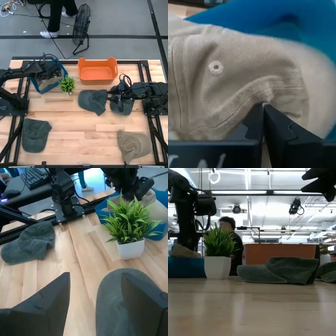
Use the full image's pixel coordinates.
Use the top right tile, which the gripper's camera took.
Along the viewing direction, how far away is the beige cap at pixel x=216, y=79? 9.7 centimetres
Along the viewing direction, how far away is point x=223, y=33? 10.3 centimetres
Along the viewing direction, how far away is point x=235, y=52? 9.7 centimetres
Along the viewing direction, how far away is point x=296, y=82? 10.8 centimetres
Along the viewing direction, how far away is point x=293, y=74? 10.7 centimetres
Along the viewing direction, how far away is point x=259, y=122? 7.6 centimetres
